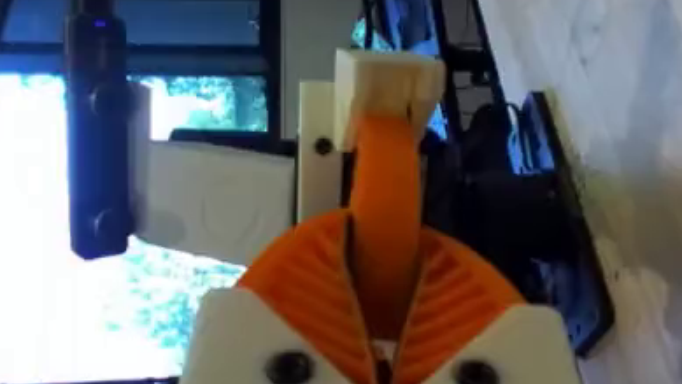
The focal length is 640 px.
[request] From the camera, how far is point column 198, row 93? I need it in centimetres.
[reply] 404 cm
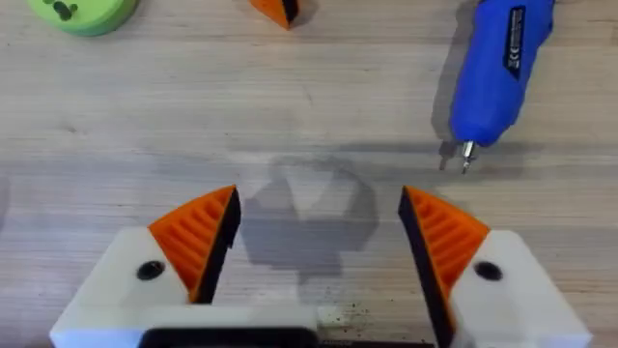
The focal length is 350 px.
[request] From the camera, how far is point column 218, row 287? I need it in centimetres.
[reply] 30 cm
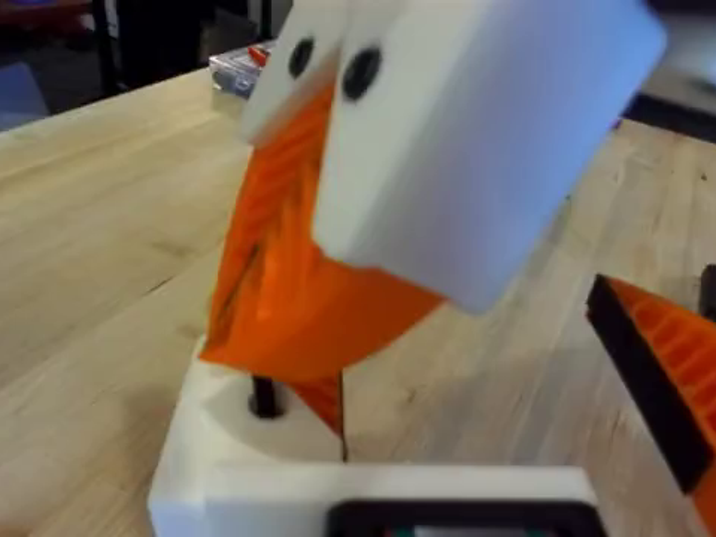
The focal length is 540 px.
[request] From the camera, how far is point column 45, row 412? I need it in centimetres.
[reply] 32 cm
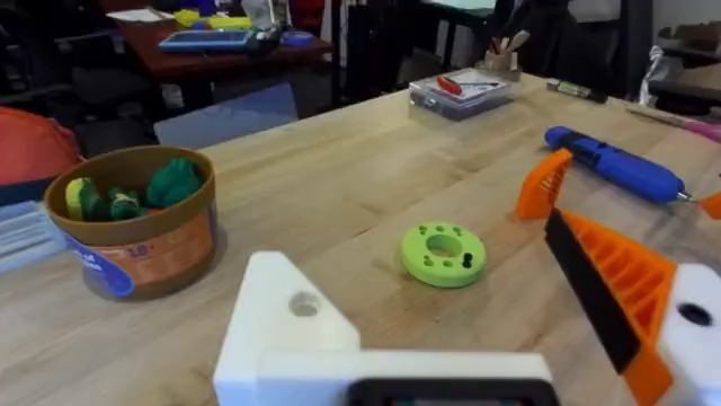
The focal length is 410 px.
[request] From the camera, how far is point column 429, row 181? I need it in centimetres.
[reply] 59 cm
